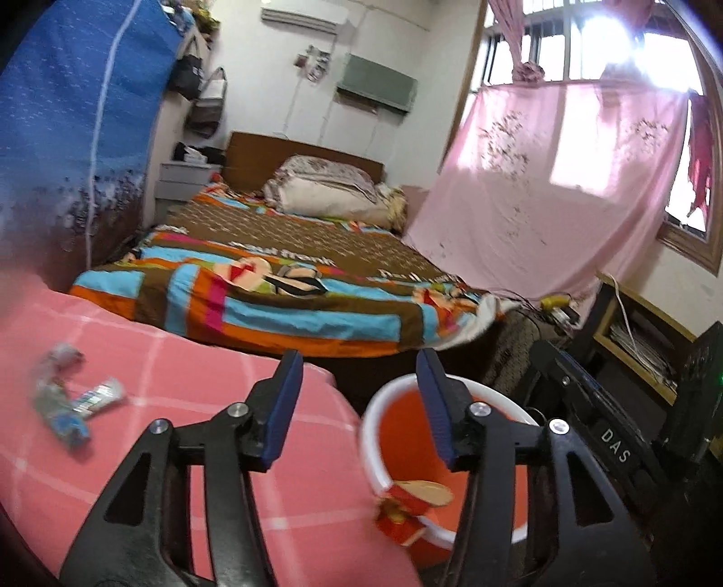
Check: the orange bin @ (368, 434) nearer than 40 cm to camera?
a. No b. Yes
b
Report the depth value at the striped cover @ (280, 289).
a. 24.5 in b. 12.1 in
a
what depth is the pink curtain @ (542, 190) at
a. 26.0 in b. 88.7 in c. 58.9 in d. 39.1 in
d
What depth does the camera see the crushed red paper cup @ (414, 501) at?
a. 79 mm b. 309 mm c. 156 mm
c
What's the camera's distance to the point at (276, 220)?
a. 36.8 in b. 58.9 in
b
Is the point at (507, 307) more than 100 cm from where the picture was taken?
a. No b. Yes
a
